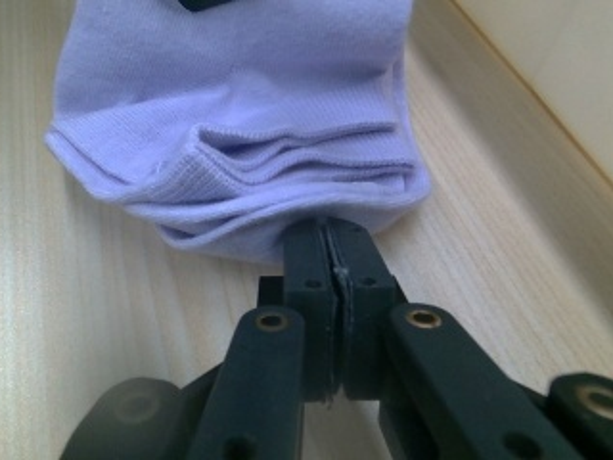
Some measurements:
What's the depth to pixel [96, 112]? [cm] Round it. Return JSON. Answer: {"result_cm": 10}
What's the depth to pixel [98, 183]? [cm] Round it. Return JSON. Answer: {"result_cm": 9}
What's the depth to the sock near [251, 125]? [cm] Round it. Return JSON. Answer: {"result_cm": 10}
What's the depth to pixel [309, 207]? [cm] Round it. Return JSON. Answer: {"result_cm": 9}
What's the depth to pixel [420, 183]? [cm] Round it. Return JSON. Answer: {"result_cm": 11}
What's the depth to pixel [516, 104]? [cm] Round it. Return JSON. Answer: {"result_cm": 14}
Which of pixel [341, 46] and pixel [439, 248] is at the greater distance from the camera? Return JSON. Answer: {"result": "pixel [439, 248]"}
